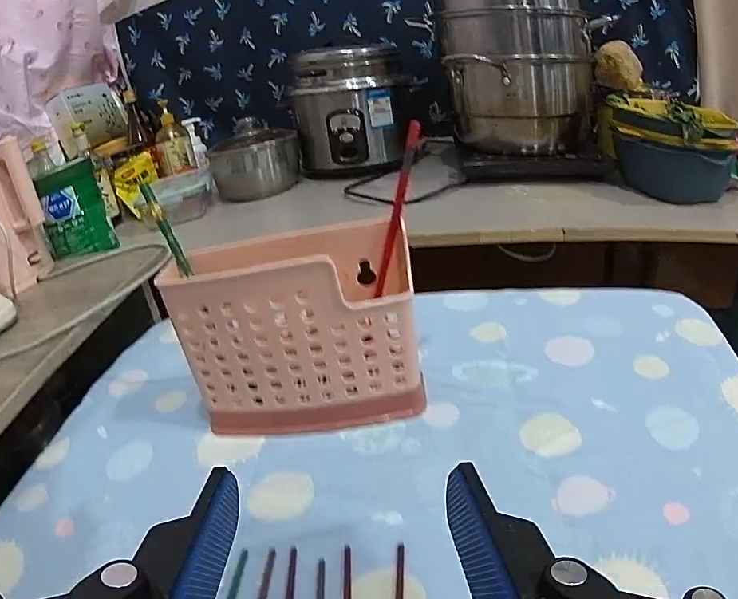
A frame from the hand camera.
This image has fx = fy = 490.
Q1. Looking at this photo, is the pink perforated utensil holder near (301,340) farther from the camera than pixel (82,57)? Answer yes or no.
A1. no

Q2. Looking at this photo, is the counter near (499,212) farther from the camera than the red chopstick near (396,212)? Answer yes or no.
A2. yes

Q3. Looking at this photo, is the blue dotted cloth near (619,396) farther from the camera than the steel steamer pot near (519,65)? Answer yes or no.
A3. no

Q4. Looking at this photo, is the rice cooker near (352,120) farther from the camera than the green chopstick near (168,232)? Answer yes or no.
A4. yes

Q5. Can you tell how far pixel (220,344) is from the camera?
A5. around 361 millimetres

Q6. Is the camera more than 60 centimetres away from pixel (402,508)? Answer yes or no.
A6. no

